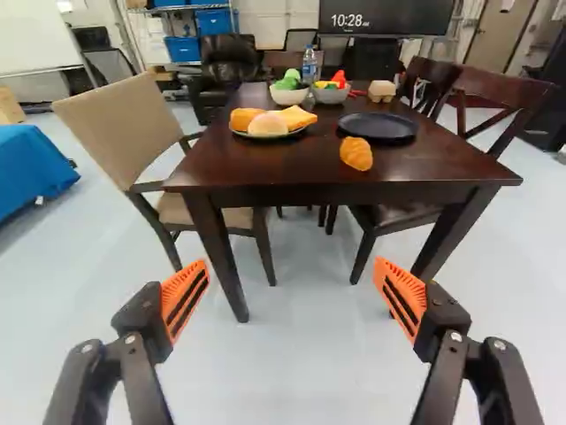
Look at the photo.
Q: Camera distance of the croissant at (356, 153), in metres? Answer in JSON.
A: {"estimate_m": 0.470}
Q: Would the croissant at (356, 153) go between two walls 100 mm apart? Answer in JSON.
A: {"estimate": true}
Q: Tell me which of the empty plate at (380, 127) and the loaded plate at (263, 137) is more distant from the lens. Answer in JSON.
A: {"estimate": "empty plate"}
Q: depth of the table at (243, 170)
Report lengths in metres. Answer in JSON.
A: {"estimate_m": 0.471}
